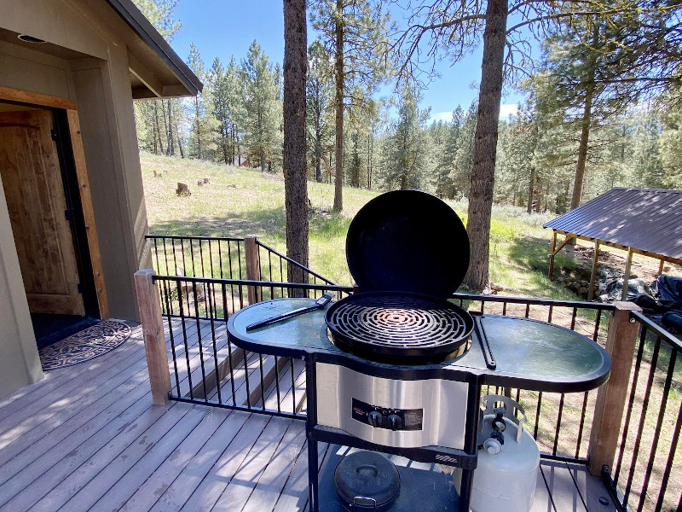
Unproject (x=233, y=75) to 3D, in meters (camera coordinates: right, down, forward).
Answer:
(-8.84, -14.78, 28.64)

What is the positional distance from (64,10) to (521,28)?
7.14m

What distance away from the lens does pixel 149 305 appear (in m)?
2.54

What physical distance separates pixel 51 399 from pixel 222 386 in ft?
4.28

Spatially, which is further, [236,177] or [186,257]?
[236,177]

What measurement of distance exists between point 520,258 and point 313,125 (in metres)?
15.4

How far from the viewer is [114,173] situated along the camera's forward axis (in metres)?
3.92

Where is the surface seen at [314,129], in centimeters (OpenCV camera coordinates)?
(-178, -840, 2319)

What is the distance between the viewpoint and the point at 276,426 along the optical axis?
2.54m

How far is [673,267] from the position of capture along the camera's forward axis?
14.6m

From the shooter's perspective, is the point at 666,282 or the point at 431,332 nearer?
the point at 431,332

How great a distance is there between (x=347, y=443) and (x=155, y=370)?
70.7 inches

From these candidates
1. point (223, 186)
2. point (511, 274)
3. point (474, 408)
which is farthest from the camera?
point (223, 186)

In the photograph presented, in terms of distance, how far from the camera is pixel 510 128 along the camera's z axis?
30797 mm

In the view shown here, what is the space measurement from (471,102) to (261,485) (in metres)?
37.0

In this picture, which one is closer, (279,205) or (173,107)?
(279,205)

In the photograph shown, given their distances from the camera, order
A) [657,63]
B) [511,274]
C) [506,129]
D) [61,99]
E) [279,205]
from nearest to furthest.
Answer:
1. [61,99]
2. [657,63]
3. [511,274]
4. [279,205]
5. [506,129]

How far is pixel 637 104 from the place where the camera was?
28.6ft

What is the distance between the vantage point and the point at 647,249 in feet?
25.0

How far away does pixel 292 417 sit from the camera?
260cm

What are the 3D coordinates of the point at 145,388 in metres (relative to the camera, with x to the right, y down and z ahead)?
(-1.66, 1.12, 2.96)

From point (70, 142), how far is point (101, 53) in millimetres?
986

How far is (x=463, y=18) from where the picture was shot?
676cm
